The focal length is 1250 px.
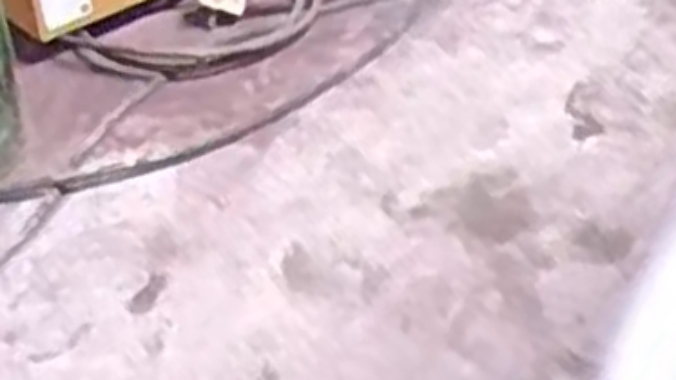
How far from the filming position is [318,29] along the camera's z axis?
1.266 meters

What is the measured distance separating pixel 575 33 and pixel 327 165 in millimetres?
304

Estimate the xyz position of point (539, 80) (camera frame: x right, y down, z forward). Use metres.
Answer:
(0.192, -0.105, 1.191)

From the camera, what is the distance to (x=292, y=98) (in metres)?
1.184

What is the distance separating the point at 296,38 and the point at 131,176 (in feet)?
0.857

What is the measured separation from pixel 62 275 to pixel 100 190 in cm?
9.2

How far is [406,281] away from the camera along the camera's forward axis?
3.278ft

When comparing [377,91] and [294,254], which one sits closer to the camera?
[294,254]

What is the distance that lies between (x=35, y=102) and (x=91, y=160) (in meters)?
0.100

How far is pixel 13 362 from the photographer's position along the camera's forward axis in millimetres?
922

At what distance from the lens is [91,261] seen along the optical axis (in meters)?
1.029

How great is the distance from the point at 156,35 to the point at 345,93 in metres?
0.208

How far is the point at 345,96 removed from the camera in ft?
3.906

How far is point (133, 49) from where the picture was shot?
4.051 ft

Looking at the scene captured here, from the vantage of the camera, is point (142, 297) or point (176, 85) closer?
point (142, 297)

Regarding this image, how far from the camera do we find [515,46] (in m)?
1.230

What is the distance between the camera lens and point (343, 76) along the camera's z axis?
1206 millimetres

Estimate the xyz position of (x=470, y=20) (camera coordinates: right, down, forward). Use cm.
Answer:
(13.5, -17.2, 126.3)

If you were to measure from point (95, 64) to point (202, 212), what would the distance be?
9.23 inches

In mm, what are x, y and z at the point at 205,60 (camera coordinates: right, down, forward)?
(-132, -129, 1239)

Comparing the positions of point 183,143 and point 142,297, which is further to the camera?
point 183,143
